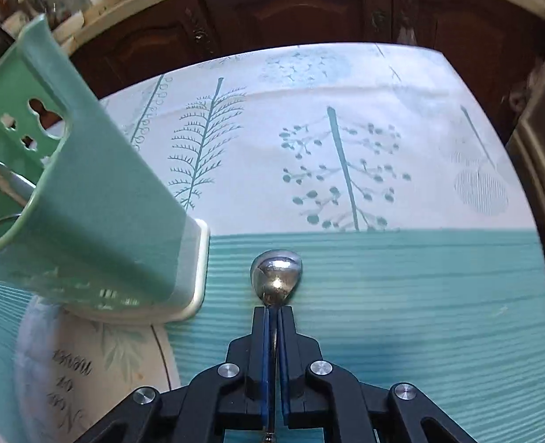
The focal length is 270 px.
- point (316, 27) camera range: 407 mm.
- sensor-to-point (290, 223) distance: 164 mm.
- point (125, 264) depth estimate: 97 mm.
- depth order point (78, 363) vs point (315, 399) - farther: Point (78, 363).
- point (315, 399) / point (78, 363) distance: 177 mm.
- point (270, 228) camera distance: 165 mm.
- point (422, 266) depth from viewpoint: 137 mm.
